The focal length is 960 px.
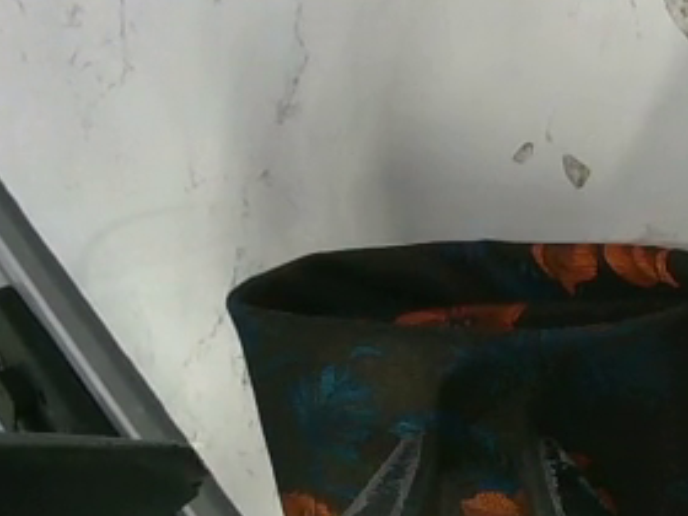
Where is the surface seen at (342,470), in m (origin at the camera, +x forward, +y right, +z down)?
(0.176, 0.000, 0.039)

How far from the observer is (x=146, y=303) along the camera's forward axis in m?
0.311

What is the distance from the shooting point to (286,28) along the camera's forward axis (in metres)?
0.210

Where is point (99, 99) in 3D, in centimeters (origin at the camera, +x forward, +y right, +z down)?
(29.1, -6.8, -4.5)

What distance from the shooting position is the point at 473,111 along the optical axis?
0.563 ft

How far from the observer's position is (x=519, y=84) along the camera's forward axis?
0.161 metres

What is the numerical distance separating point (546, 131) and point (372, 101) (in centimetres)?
4.5

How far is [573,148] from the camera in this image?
0.155m

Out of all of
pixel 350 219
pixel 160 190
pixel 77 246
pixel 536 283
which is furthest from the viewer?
pixel 77 246

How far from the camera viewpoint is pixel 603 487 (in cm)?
13.8

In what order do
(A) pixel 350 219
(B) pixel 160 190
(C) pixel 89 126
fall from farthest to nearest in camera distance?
(C) pixel 89 126, (B) pixel 160 190, (A) pixel 350 219

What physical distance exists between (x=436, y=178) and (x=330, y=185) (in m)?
0.035

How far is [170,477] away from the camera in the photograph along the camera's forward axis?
0.221m

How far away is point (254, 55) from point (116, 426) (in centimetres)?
18.2

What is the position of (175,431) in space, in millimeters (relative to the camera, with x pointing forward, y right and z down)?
(330, -55, 58)

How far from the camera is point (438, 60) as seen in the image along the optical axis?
0.574 ft

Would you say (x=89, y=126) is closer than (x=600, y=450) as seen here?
No

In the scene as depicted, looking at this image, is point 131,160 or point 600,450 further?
point 131,160

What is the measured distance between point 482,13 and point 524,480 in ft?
0.256

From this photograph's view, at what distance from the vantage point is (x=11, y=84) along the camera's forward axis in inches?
13.47

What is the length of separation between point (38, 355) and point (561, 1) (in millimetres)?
286

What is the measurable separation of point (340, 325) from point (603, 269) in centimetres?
4.6
